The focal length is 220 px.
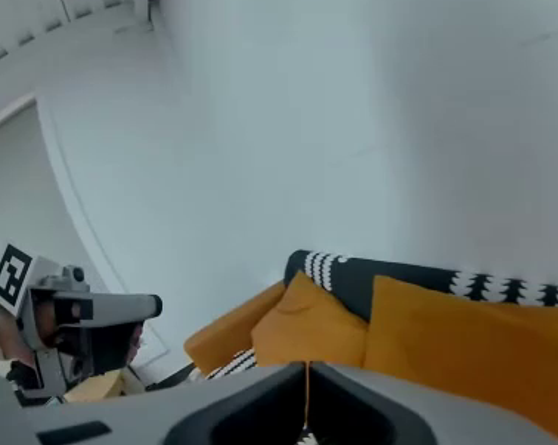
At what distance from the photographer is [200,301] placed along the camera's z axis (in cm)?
143.5

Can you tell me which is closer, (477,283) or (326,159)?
(477,283)

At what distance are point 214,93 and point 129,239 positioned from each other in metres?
0.993

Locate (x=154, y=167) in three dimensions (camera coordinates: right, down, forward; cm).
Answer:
(-80.2, -36.9, 137.4)

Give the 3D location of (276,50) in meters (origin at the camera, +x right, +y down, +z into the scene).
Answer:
(-0.018, -0.491, 0.573)

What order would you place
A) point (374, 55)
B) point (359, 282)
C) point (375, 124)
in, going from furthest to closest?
point (359, 282)
point (375, 124)
point (374, 55)

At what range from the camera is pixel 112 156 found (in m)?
1.283

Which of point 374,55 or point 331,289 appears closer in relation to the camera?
point 374,55

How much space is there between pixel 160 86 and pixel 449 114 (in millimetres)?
1726

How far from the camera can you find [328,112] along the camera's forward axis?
0.523 m

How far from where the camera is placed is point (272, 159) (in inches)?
34.11

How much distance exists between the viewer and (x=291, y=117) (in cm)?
66.0

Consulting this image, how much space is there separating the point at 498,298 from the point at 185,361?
1762 mm

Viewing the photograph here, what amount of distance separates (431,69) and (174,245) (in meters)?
1.498

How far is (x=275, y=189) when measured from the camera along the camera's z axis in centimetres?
94.0

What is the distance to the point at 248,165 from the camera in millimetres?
1078

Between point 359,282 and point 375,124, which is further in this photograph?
point 359,282

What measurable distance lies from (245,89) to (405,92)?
64.3 centimetres

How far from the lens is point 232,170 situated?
130.3 cm

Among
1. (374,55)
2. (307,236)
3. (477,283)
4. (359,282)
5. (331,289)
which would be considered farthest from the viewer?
(307,236)

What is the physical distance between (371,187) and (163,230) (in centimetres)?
130.8

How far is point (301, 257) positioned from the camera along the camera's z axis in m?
0.928

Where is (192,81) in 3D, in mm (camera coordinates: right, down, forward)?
(-546, -883, 1285)
